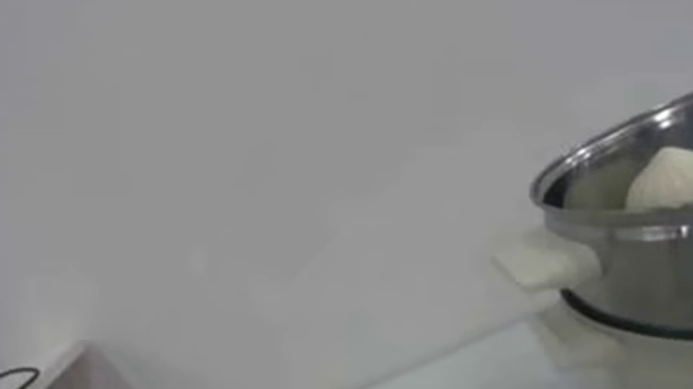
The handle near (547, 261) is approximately 1.7 in in width.
